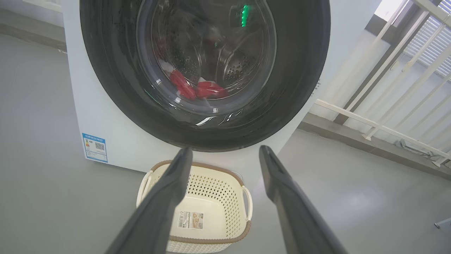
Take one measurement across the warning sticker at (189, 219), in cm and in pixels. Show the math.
True size ≈ 7.2 cm
Opposite edges: (178, 219), (202, 221)
Size in pixels = √((202 - 178)² + (221 - 219)²) = 24 px
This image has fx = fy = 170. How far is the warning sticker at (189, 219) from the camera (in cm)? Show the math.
Depth = focal length · true size / size in pixels = 170 · 7.2 / 24 = 51.0 cm
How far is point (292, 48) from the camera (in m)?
0.332
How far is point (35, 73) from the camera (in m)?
0.802
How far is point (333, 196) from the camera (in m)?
0.832
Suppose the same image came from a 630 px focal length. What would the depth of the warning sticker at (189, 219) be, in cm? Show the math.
Depth = focal length · true size / size in pixels = 630 · 7.2 / 24 = 189.0 cm
